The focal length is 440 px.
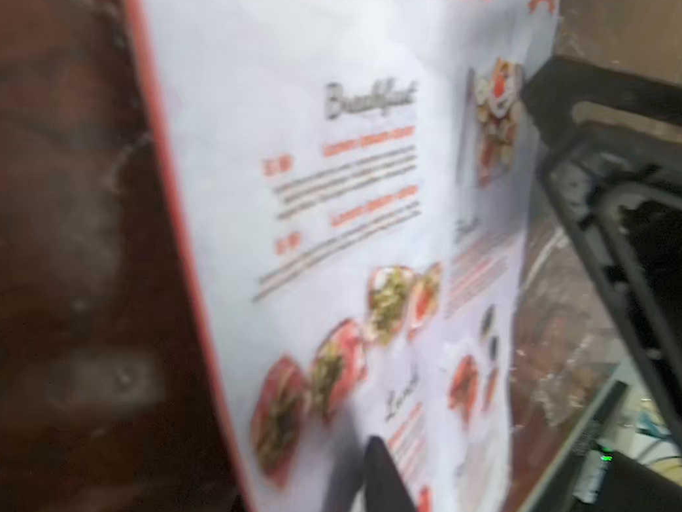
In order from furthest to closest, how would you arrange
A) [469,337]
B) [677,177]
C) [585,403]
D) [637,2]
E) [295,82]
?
[585,403]
[637,2]
[469,337]
[677,177]
[295,82]

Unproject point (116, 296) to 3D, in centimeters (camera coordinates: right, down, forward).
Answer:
(-3.4, 0.5, 6.5)

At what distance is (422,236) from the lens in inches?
4.52

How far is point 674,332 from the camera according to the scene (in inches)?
4.24

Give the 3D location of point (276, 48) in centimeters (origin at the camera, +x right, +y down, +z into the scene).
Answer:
(-1.0, -3.1, 6.6)

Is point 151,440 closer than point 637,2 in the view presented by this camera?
Yes

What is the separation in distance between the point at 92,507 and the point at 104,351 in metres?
0.03

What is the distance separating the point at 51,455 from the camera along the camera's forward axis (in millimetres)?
66

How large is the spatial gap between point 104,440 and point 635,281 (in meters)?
0.11

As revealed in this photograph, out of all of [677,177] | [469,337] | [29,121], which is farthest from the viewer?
[469,337]

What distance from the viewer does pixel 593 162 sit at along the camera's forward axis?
94 millimetres

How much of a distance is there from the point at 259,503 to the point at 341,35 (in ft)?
0.26

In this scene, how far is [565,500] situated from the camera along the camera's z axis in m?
0.34

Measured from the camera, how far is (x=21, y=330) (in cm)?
5.7

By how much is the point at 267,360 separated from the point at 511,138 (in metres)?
0.10

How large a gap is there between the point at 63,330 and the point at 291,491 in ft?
0.18

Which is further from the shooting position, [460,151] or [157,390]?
[460,151]

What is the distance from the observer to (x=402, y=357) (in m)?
0.12

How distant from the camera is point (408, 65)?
9.0cm

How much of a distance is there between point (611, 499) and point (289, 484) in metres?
0.35

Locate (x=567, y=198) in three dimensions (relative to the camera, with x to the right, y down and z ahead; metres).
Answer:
(0.050, -0.012, 0.099)

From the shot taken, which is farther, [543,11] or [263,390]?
[543,11]

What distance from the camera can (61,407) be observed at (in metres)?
0.07
